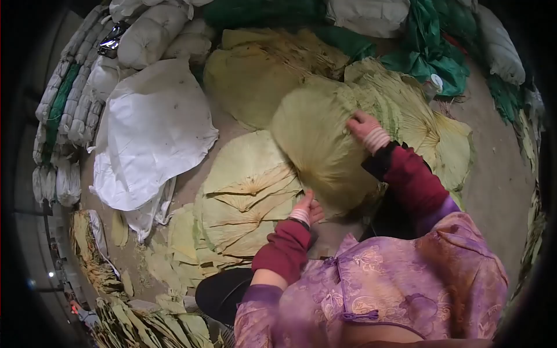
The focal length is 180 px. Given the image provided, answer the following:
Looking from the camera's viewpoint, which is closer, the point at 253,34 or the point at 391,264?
the point at 391,264

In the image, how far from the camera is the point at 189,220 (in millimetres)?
793

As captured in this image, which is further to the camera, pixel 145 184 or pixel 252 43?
pixel 145 184

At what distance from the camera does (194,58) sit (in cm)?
85.9

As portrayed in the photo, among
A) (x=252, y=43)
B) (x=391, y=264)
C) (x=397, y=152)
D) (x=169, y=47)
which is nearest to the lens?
(x=391, y=264)

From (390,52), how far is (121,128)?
167.0 centimetres

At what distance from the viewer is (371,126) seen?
0.353 m

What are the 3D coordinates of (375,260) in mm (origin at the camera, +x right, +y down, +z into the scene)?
(134, 126, 207)

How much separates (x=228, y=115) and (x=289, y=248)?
681mm

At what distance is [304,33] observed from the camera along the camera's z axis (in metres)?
0.711

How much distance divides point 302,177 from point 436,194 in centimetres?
49.2

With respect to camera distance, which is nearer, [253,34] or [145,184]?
[253,34]

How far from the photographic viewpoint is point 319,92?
46.0 cm

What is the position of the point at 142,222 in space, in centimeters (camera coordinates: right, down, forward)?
(-85.7, 31.0, 82.0)

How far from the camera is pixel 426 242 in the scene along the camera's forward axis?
181mm

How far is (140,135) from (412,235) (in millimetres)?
1264

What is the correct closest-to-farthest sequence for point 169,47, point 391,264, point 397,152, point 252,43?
1. point 391,264
2. point 397,152
3. point 252,43
4. point 169,47

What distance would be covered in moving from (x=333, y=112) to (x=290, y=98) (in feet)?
0.633

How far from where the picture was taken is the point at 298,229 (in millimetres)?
427

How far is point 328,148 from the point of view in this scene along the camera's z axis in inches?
19.90

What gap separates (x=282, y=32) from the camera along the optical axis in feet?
2.272

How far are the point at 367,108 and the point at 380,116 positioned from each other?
0.152 ft

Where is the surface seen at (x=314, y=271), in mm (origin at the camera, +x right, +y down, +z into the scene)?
(54, 166, 261)
